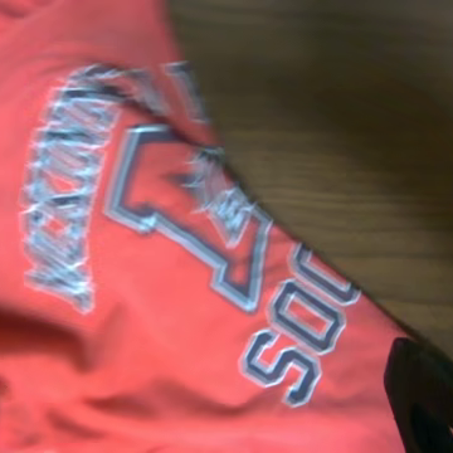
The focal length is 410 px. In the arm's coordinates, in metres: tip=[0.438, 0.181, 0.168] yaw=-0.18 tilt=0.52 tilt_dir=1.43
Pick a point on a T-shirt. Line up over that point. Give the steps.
T-shirt: at (52, 234)
Spot straight below the gripper: (188, 305)
Error right in the image: about -0.086 m
Error up in the image: about 0.042 m
Image right, in the arm's axes = (cos(yaw), sin(yaw)) = (cos(-0.18), sin(-0.18)) = (0.984, -0.179)
Image up, in the arm's axes = (-sin(yaw), cos(yaw)) = (0.179, 0.984)
Move = error right * image right + error up * image up = -0.086 * (0.984, -0.179) + 0.042 * (0.179, 0.984) = (-0.077, 0.057) m
New position = tip + move = (0.438, 0.181) + (-0.077, 0.057) = (0.361, 0.238) m
Length of the move = sqrt((-0.077)^2 + 0.057^2) = 0.096 m
Lined up to begin with (within 0.02 m)? 0.096 >= 0.02, so no
